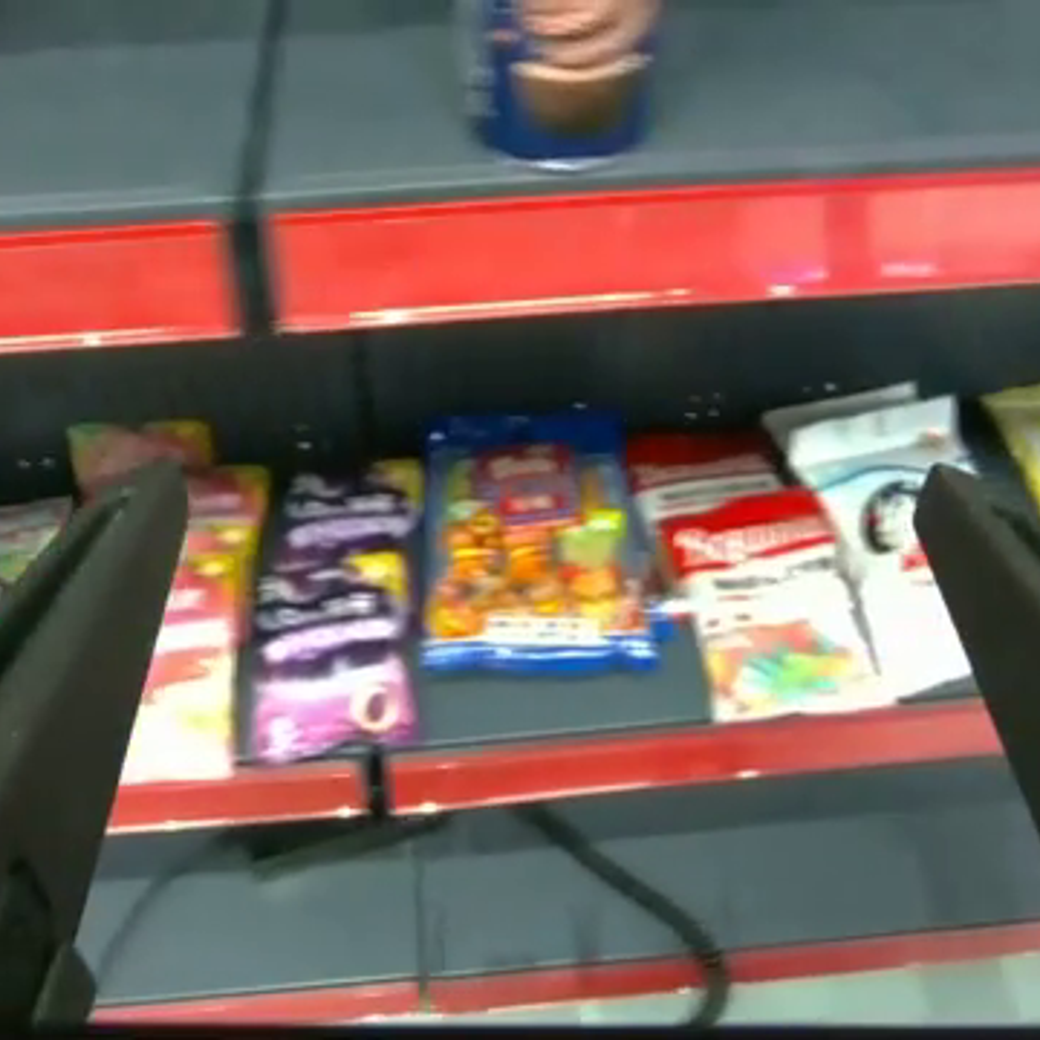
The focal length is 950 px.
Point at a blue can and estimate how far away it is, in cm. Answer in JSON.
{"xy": [561, 67], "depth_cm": 30.1}
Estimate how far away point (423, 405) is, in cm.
77.9
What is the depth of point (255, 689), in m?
0.659
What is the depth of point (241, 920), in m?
0.953
